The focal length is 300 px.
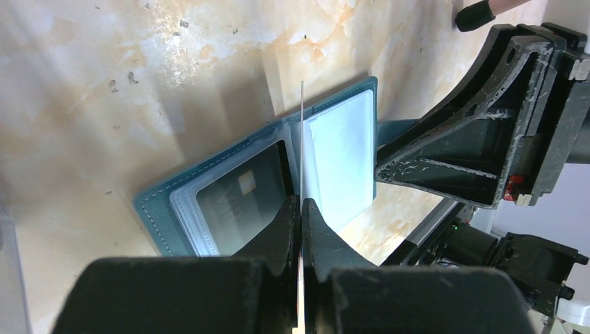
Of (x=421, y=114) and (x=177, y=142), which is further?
(x=421, y=114)

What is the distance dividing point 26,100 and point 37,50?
1.6cm

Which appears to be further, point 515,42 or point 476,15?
point 476,15

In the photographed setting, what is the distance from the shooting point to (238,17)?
12.7 cm

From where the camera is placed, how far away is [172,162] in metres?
0.129

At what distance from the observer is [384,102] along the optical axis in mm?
227

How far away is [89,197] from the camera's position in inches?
4.41

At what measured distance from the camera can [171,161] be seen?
0.129 m

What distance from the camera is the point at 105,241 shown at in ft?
0.399

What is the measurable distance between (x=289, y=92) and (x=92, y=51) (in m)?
0.088

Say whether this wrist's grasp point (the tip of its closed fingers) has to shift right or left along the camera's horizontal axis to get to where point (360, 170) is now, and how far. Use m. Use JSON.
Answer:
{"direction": "right", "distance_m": 0.043}

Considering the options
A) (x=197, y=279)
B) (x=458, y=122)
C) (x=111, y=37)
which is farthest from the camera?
(x=458, y=122)

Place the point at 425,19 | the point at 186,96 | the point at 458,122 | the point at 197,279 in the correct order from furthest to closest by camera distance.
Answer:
the point at 425,19
the point at 458,122
the point at 186,96
the point at 197,279

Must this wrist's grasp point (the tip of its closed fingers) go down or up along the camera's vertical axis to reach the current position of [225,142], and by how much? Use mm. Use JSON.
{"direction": "up", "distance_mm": 31}

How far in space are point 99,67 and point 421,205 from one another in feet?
1.135

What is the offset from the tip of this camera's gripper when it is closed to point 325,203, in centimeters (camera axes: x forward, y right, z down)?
(4.8, 1.7, 0.5)

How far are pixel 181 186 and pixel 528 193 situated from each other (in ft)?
0.632

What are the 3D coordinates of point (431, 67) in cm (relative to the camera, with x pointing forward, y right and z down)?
(25.7, 11.3, -8.5)

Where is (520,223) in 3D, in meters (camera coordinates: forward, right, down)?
(0.676, 0.502, 0.127)

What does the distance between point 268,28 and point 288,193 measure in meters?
0.084

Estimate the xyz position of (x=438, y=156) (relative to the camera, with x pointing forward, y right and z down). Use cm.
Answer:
(19.7, 9.1, -0.7)

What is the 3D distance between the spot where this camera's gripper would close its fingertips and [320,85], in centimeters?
7.2

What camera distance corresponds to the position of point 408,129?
0.224 meters

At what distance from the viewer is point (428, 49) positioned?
0.243m

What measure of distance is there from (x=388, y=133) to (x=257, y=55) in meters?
0.129

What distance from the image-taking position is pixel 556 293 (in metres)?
0.323

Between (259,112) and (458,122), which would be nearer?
(259,112)
